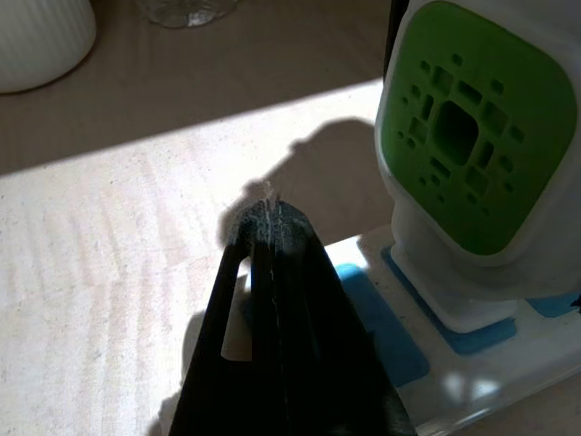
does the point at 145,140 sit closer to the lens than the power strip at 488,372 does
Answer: no
